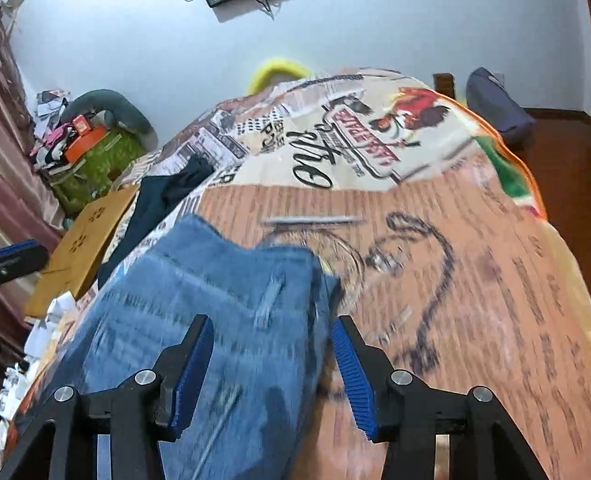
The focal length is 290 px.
What's the 3D distance the bed at <488, 293> to the folded jeans at <225, 336>? No need to be exact.

approx 208 mm

Let me know whether the folded jeans at <225, 336> is farther from the camera than 100 mm. Answer yes or no.

Yes

What depth would a depth sensor at the camera report for the surface at <219, 334>? No need to be exact.

187 mm.

